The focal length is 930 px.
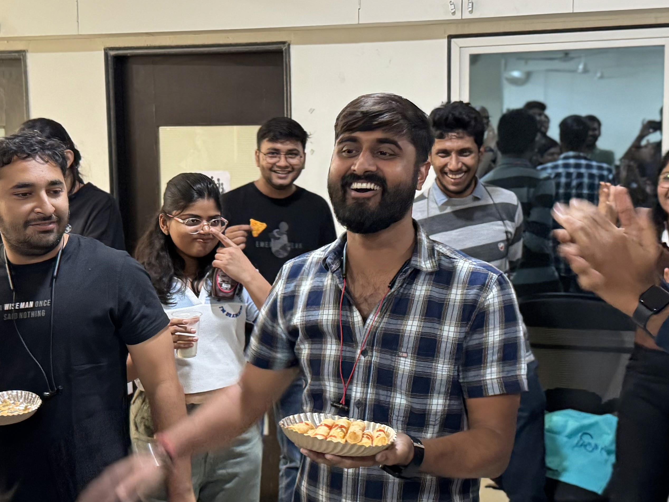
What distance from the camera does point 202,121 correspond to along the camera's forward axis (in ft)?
15.8

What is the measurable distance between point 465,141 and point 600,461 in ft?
4.15

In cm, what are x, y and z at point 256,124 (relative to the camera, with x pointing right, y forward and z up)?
(-40, 476, 65)

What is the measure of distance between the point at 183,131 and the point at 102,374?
292 cm

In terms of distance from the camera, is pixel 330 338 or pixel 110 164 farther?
pixel 110 164

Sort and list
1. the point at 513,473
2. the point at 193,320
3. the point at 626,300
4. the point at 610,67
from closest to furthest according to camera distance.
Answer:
the point at 626,300, the point at 193,320, the point at 513,473, the point at 610,67

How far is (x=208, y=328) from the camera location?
2803 millimetres

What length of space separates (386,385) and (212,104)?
3.33m

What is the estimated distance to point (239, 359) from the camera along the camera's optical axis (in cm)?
288

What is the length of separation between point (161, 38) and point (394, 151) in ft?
10.7

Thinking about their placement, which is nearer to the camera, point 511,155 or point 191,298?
point 191,298

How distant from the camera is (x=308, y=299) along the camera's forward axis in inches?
70.4

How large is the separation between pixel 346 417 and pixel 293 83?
299 cm

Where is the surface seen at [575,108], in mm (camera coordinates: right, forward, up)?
(1093, 4203, 649)

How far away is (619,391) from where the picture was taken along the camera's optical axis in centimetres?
396

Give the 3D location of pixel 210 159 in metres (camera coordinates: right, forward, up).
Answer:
(-0.64, 4.82, 0.48)

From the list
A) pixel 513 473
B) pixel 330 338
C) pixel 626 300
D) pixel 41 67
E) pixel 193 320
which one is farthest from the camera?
pixel 41 67

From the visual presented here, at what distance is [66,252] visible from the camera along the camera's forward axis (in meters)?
2.15

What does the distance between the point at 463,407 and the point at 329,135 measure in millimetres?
2885

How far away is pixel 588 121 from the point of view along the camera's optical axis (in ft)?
13.7

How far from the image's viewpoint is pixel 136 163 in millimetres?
4964

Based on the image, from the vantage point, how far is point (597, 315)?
4.14 m

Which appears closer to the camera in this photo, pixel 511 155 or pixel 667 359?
pixel 667 359
